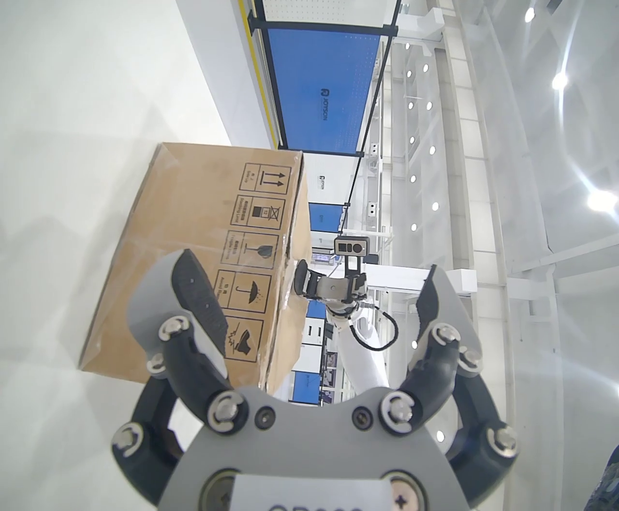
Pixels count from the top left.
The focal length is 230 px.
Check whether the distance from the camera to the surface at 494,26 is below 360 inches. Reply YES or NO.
YES
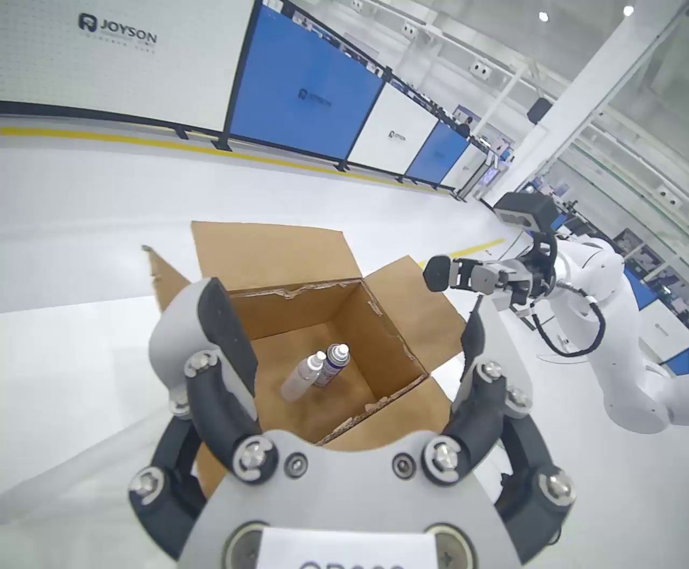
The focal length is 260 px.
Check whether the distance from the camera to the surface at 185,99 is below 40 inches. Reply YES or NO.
NO
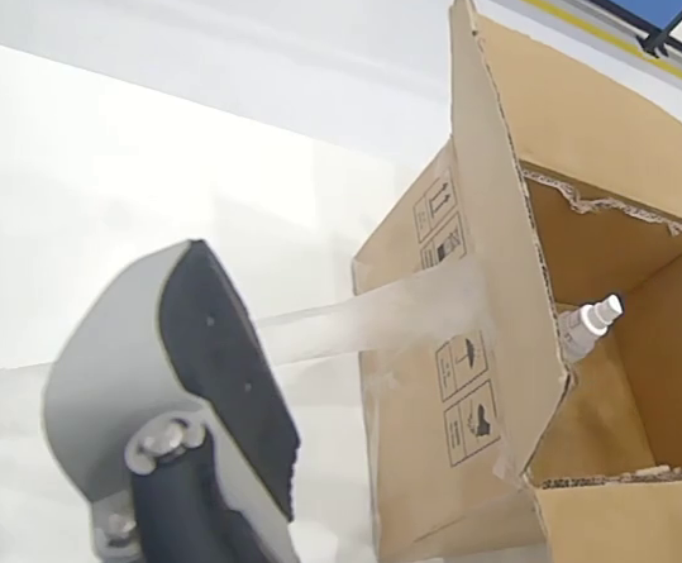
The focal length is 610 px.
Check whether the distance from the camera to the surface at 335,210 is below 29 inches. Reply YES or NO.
YES
